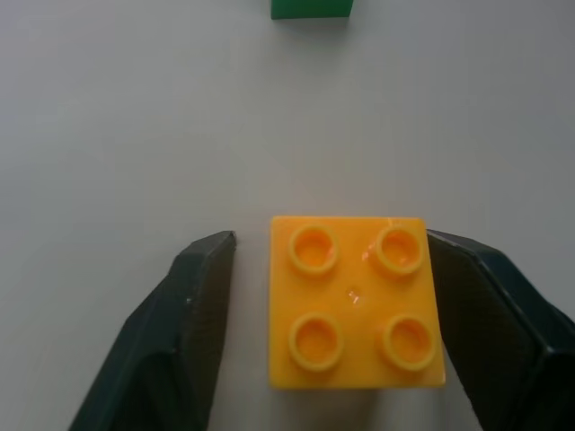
Moving straight at a fixed speed, which of the orange-yellow cube at <354, 323> or the green cube at <278, 13> would take the camera fewer seconds to touch?

The orange-yellow cube.

In the OpenGL convention, where the camera looks down the negative z axis, which object has a z value nearer to zero, the orange-yellow cube at <354, 323> or the green cube at <278, 13>?

The orange-yellow cube.

